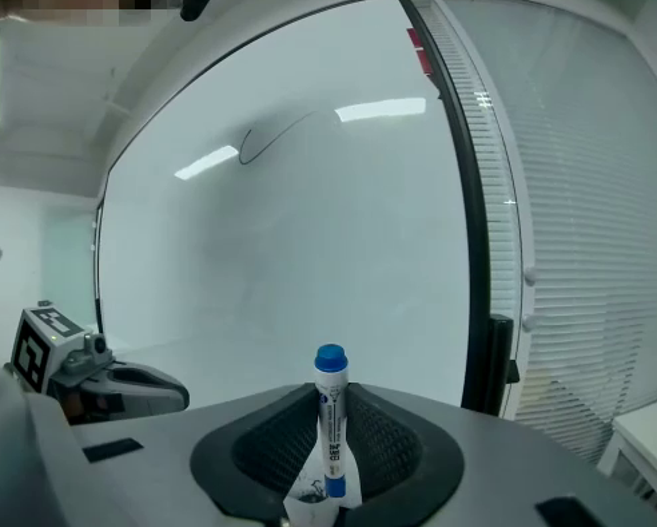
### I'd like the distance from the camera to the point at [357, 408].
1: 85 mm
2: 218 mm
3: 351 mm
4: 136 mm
1

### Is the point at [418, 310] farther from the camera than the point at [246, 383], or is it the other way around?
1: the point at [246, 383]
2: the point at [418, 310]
1

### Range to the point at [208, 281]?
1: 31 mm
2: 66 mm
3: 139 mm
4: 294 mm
4

